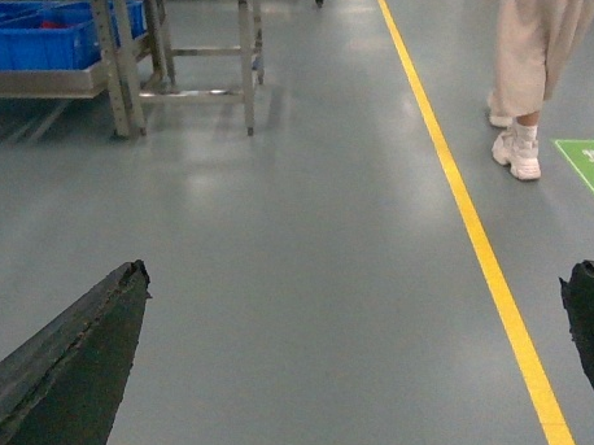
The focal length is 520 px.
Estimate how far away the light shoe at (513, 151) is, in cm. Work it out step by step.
Physical size ≈ 19.2 cm
Endpoints: (494, 142), (538, 164)
Size in pixels = √((538 - 494)² + (164 - 142)²) = 49 px
Depth = focal length · physical size / size in pixels = 520 · 19.2 / 49 = 203.8 cm
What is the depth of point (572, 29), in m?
1.671
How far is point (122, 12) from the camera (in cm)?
196.4
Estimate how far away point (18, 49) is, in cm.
187.9
